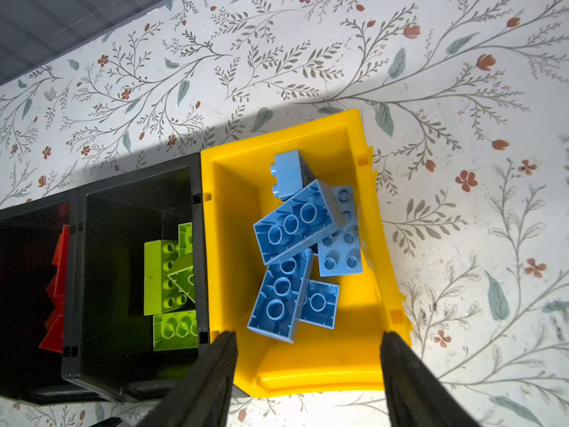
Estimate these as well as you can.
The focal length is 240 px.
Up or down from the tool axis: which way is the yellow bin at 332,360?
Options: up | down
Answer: down
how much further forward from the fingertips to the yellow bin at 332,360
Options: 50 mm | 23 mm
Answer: 50 mm
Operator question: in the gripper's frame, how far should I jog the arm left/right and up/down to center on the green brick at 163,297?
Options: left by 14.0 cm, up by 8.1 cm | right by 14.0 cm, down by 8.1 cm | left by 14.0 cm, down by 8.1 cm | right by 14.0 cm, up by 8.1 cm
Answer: left by 14.0 cm, down by 8.1 cm
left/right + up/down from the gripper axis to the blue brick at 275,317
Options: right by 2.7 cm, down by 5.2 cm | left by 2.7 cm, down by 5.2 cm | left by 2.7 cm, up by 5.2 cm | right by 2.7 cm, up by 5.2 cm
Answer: left by 2.7 cm, down by 5.2 cm
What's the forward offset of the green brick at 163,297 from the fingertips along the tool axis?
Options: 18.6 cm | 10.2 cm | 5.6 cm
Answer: 10.2 cm
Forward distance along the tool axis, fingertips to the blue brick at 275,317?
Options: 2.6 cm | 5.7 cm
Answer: 5.7 cm
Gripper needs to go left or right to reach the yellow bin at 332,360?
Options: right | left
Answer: right
